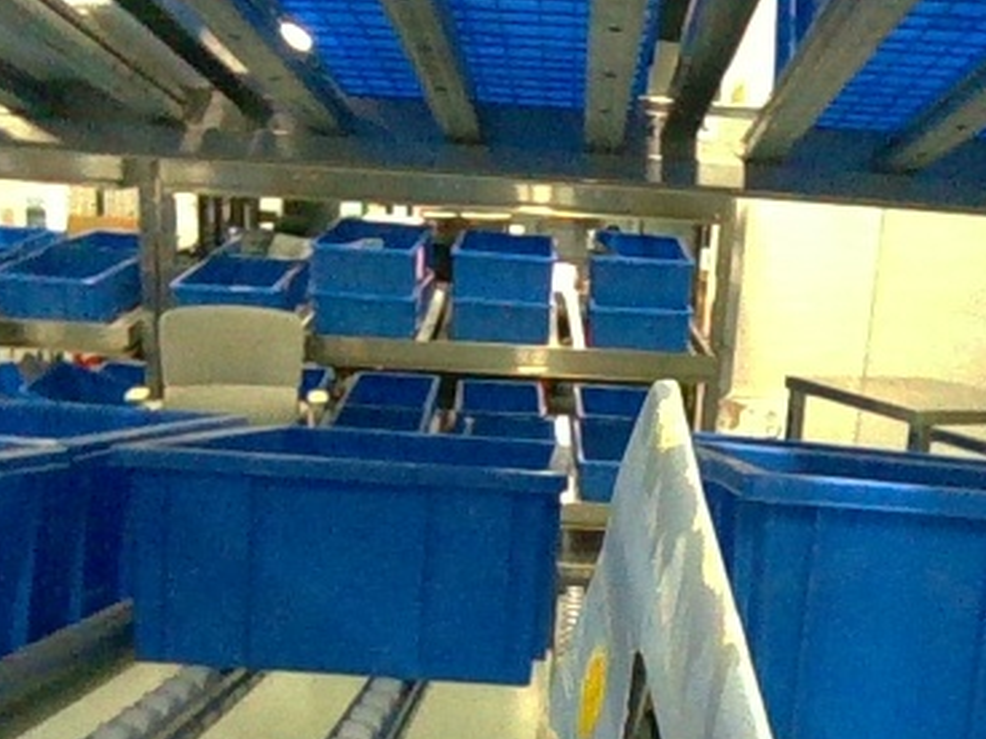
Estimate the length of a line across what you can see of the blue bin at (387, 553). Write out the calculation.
True size ~ 32.5 cm
Opposite edges: (135, 538), (552, 564)
Apparent size = sqrt((552 - 135)**2 + (564 - 538)**2) = 418 px
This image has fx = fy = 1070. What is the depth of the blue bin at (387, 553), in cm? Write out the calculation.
Depth = focal length * true size / apparent size = 1070 * 32.5 / 418 = 83.2 cm
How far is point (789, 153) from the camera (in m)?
1.040
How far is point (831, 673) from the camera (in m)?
0.564
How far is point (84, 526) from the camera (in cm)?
78.6
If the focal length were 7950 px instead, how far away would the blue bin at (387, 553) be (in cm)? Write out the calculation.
Depth = focal length * true size / apparent size = 7950 * 32.5 / 418 = 618.1 cm
